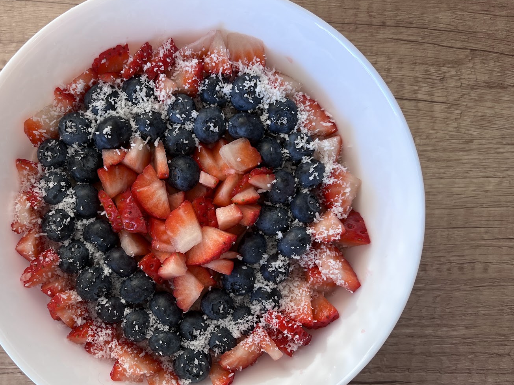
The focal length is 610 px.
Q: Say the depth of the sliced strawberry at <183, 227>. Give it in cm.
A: about 28.3 cm
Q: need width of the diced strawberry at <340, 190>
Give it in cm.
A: about 1.7 cm
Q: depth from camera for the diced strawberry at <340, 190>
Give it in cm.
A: about 28.5 cm
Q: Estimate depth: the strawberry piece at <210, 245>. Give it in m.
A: about 0.284 m
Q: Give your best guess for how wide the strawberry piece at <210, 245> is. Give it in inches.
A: about 0.6 in
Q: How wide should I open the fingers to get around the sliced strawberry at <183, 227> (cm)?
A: about 1.6 cm
